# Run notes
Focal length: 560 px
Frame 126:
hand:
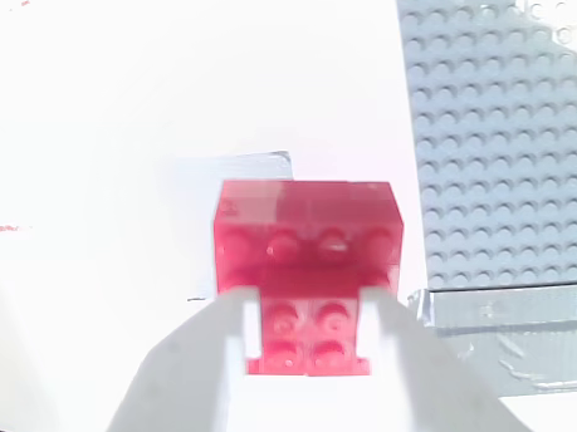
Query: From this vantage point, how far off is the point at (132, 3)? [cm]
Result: approximately 21.3 centimeters
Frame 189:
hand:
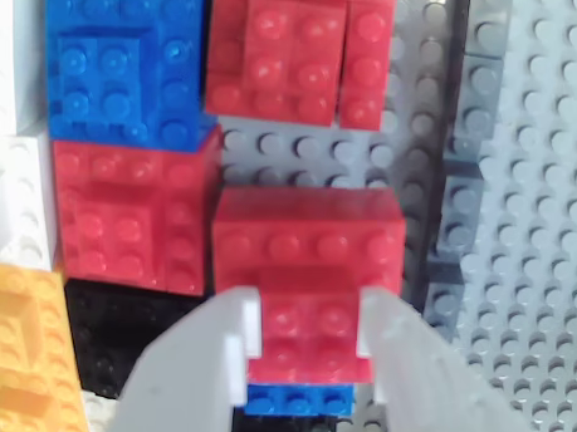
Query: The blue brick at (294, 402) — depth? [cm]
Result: approximately 13.5 centimeters
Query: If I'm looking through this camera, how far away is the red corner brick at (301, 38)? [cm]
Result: approximately 10.0 centimeters
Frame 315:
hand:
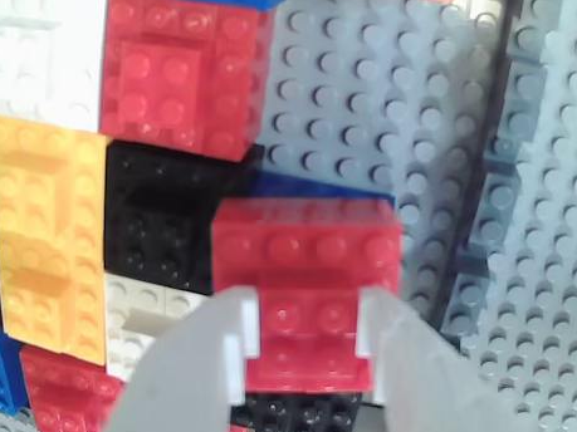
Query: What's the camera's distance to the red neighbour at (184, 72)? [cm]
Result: approximately 11.2 centimeters
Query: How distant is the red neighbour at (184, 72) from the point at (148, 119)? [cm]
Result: approximately 1.4 centimeters
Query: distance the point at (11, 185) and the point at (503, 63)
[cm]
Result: approximately 12.3 centimeters
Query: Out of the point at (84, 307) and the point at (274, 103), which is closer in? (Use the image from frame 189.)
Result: the point at (274, 103)
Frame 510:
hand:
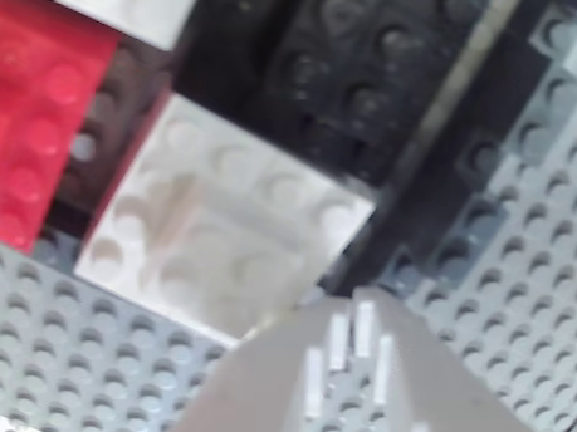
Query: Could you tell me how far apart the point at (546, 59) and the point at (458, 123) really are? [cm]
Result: approximately 2.1 centimeters
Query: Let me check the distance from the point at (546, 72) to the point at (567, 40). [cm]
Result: approximately 0.7 centimeters
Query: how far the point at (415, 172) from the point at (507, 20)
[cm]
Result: approximately 3.4 centimeters
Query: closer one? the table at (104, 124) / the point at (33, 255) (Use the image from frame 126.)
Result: the table at (104, 124)
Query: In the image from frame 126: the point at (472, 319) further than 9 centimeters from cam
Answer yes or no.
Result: yes
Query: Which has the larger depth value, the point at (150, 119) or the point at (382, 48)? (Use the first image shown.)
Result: the point at (150, 119)
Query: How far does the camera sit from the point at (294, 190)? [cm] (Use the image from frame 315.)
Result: approximately 14.4 centimeters
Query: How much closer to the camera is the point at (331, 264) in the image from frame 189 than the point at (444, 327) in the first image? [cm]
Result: 11.1 centimeters
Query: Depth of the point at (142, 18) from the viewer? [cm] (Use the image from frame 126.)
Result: approximately 21.4 centimeters
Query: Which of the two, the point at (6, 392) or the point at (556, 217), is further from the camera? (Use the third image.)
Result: the point at (6, 392)
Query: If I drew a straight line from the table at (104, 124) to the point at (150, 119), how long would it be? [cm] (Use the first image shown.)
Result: approximately 2.4 centimeters
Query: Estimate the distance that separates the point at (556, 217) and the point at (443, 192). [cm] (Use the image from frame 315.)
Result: approximately 3.4 centimeters
